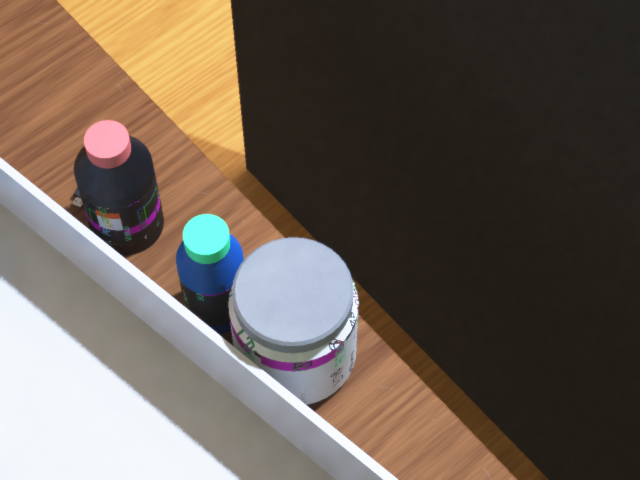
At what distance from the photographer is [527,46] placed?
3.709 ft

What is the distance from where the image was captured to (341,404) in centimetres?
100.5

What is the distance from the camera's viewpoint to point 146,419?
0.997 metres

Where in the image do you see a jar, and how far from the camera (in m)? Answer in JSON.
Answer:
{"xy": [296, 316], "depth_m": 0.928}

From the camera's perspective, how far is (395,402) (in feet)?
3.300

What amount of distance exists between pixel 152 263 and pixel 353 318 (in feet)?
0.604

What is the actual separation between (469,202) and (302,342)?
1.651ft

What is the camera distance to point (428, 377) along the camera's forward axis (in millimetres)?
1731

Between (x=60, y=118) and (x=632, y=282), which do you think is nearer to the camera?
(x=60, y=118)

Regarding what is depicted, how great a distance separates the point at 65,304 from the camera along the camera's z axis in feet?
3.410

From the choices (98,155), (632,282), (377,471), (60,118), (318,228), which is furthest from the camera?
(318,228)

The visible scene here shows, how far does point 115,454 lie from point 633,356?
1.735 feet

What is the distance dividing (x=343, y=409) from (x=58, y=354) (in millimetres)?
203

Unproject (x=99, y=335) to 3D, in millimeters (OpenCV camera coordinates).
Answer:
(-155, 67, 1028)

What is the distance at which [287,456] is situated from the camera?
0.984m

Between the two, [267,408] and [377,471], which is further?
[267,408]

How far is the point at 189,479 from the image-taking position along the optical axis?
0.977 metres

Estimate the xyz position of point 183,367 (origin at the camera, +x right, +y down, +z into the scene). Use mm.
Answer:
(-95, 89, 1016)
